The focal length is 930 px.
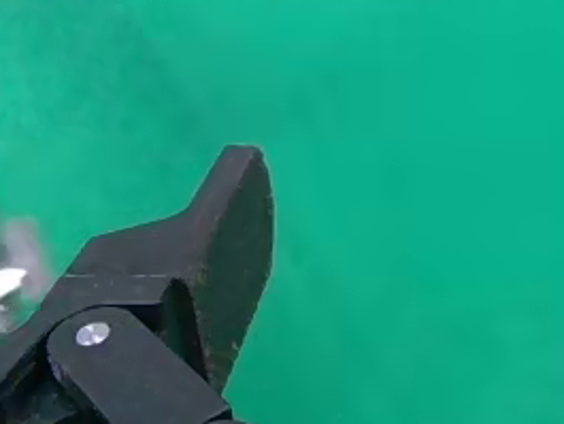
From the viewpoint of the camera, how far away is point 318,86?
612mm

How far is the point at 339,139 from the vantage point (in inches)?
22.93

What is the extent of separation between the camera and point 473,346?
475 millimetres

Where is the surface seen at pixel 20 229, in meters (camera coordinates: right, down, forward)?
(-0.172, 0.009, 0.695)

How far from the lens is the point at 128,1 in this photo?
75.9 cm

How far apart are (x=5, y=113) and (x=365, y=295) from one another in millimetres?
369

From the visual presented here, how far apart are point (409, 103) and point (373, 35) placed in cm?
6.6

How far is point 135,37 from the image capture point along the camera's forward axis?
0.733 m

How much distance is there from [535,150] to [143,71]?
321 millimetres

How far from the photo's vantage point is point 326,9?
64.0cm

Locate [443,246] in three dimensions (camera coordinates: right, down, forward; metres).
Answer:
(0.089, 0.019, 0.509)

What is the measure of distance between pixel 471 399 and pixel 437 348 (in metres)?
0.034

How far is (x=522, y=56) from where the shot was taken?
1.755 ft

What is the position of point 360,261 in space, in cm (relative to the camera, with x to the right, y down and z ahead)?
(4.6, 2.8, 53.5)

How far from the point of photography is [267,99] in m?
0.631

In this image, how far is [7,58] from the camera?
0.798 m
